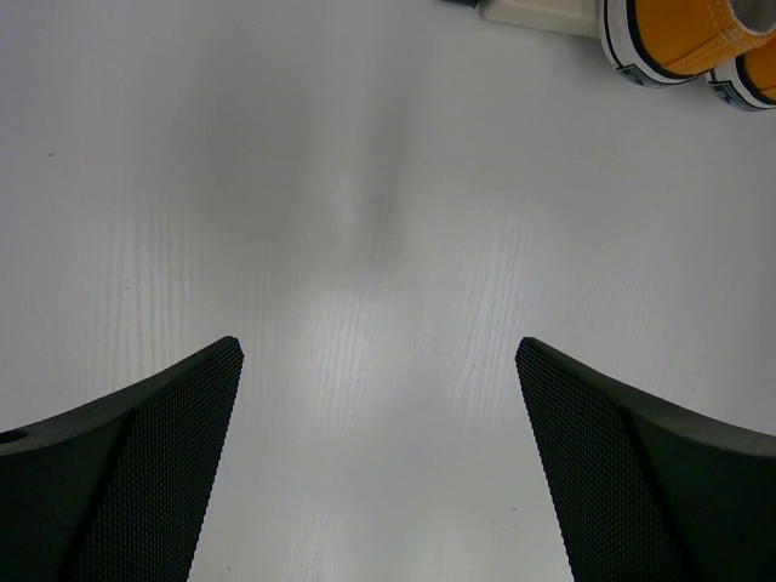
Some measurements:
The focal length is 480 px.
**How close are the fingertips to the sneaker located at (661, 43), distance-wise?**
21.0 cm

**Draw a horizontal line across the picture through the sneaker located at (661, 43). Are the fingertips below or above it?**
below

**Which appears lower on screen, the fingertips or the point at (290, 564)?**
the point at (290, 564)

